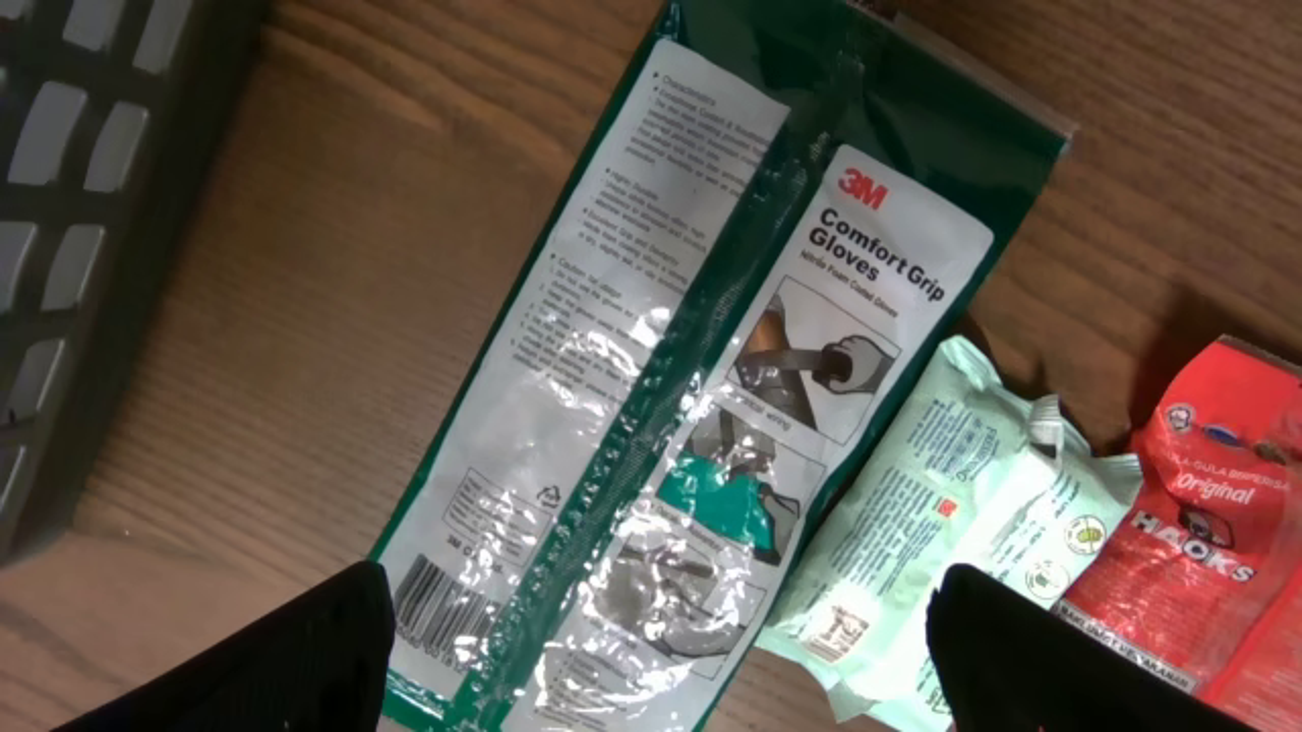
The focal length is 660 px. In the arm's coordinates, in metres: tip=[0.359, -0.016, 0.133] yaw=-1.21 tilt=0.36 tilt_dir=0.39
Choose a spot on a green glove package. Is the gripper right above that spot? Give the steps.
Green glove package: pixel (806, 181)
Where the gripper would land: (657, 430)
Offset right in the picture ≈ 0.047 m
Offset up in the picture ≈ 0.081 m
Picture right, in the arm's axes = (cos(yaw), sin(yaw)) = (cos(-1.21), sin(-1.21)) = (0.353, -0.936)
Picture up, in the arm's axes = (-sin(yaw), cos(yaw)) = (0.936, 0.353)
Move = offset right · picture right + offset up · picture up = 0.047 · (0.353, -0.936) + 0.081 · (0.936, 0.353) = (0.092, -0.015) m
Target = tip + move = (0.359, -0.016) + (0.092, -0.015) = (0.451, -0.031) m
Length of the move = √(0.092² + (-0.015)²) = 0.093 m
Lined up (within 0.02 m)? 0.093 ≥ 0.02, so no
